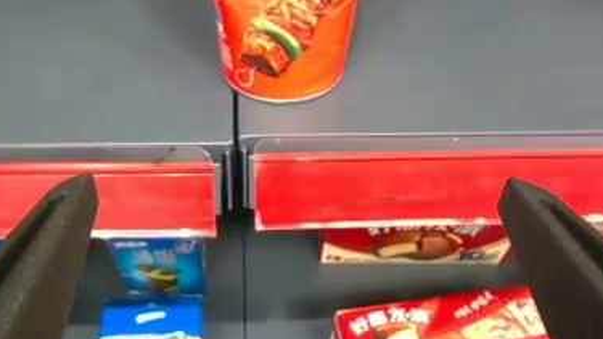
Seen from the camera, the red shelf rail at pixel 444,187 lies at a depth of 10.8 in.
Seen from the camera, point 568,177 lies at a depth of 11.0 in.
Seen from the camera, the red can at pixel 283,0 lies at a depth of 9.9 in.
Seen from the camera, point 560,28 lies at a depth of 13.5 in.
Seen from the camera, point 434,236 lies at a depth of 24.9 in.
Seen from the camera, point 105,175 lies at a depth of 10.2 in.
